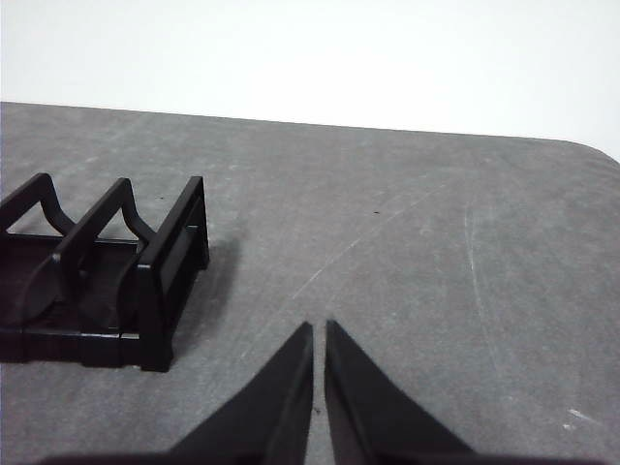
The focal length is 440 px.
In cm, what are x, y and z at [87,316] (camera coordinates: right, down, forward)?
(-13.5, 5.0, 25.7)

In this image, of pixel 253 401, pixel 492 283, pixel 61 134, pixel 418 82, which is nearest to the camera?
pixel 253 401

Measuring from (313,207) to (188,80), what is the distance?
37.1 cm

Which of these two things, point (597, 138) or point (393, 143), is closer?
point (393, 143)

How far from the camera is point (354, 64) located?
0.68 m

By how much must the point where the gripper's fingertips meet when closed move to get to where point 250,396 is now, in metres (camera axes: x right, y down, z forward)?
(-0.014, 0.001, -0.041)

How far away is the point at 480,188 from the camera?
1.765 feet

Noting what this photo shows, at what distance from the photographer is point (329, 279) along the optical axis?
359mm

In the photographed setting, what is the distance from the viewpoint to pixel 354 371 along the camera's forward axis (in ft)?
0.30

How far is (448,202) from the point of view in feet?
1.63

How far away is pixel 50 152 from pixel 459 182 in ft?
1.67

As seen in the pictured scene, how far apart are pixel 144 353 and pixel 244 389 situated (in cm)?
20.2

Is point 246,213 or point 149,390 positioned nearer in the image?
point 149,390

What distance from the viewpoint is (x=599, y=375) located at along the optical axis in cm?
28.8

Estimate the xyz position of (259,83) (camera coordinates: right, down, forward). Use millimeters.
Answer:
(-93, -234, 694)

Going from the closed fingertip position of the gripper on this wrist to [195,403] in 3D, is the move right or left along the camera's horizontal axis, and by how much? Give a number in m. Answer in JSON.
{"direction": "left", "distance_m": 0.071}

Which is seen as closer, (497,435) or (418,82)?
(497,435)

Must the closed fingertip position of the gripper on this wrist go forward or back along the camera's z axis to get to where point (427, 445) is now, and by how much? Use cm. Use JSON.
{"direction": "back", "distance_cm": 5.6}

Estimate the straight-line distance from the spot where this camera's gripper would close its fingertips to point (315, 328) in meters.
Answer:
0.19

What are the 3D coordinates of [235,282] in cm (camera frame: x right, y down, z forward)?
(-6.5, 4.1, 34.7)

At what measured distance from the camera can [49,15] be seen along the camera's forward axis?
0.65m

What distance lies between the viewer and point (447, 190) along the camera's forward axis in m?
0.53

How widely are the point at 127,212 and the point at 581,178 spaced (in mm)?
566

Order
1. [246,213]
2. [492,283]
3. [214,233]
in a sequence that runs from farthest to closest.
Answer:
[246,213] → [214,233] → [492,283]

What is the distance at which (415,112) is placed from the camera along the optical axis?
2.342 ft

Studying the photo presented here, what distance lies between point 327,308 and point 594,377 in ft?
0.60

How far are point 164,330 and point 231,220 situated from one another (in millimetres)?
186
